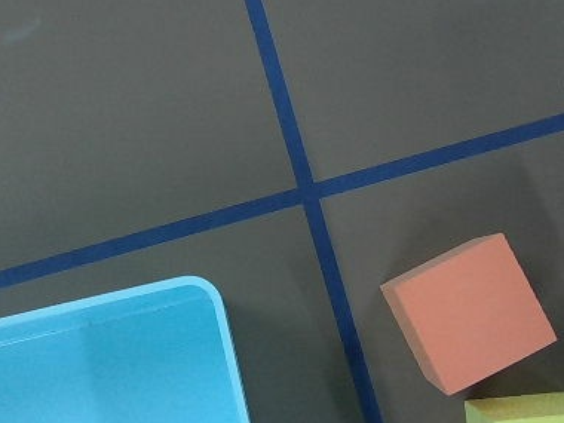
lens-to-spot at pixel column 181, row 24 distance:
42.0 centimeters.
lens-to-spot at pixel column 540, row 8 distance:
41.8 centimeters.
lens-to-spot at pixel column 221, row 266 distance:
40.7 centimeters.
lens-to-spot at pixel column 408, row 186 distance:
41.0 centimeters.
lens-to-spot at pixel column 535, row 100 distance:
41.4 centimeters.
